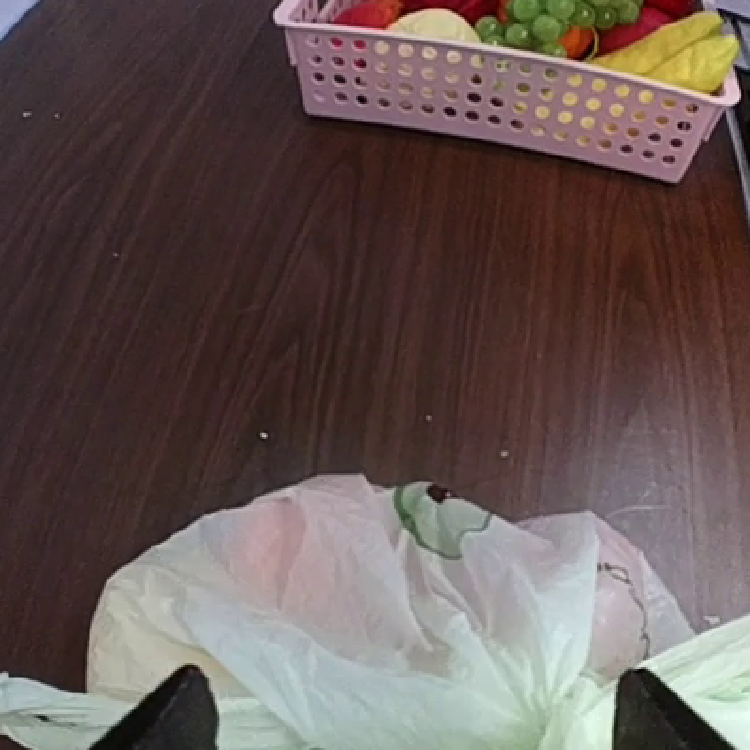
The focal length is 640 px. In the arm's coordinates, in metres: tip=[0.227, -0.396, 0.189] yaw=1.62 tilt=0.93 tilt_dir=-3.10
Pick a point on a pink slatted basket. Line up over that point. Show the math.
Pink slatted basket: at (566, 108)
Going straight down, the gripper lands at: (412, 704)
Offset right in the image ≈ 0.096 m
Offset up in the image ≈ 0.323 m
Image right, in the arm's axes = (cos(yaw), sin(yaw)) = (cos(1.62), sin(1.62)) = (-0.049, 0.999)
Image up, in the arm's axes = (-sin(yaw), cos(yaw)) = (-0.999, -0.049)
Move = offset right · image right + offset up · image up = 0.096 · (-0.049, 0.999) + 0.323 · (-0.999, -0.049) = (-0.327, 0.080) m
New position = tip + move = (0.227, -0.396) + (-0.327, 0.080) = (-0.100, -0.316) m
Length of the move = √((-0.327)² + 0.080²) = 0.337 m
Already lined up (within 0.02 m)? 0.337 ≥ 0.02, so no
